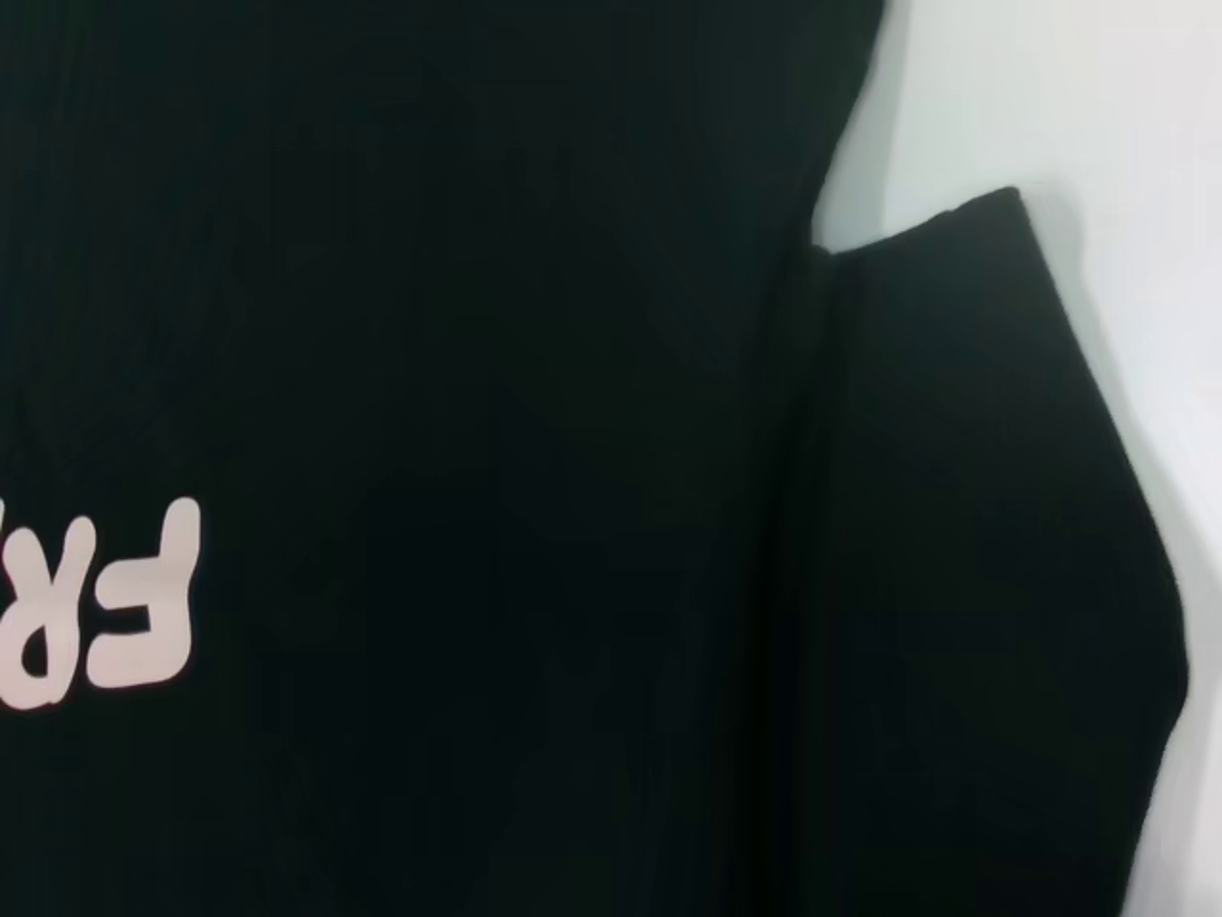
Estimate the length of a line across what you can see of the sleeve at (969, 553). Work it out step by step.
Actual size ≈ 6.4 cm
Endpoints: (795, 553), (1165, 553)
Apparent size = 1165 − 795 = 370 px
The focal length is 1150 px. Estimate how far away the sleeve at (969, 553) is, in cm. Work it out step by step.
Distance from the camera = focal length × actual size / apparent size = 1150 × 6.4 / 370 = 19.9 cm
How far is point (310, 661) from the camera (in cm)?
26.7
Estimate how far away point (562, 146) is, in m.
0.281
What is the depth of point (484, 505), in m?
0.259
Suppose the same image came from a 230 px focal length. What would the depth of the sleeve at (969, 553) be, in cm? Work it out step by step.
Distance from the camera = focal length × actual size / apparent size = 230 × 6.4 / 370 = 4.0 cm
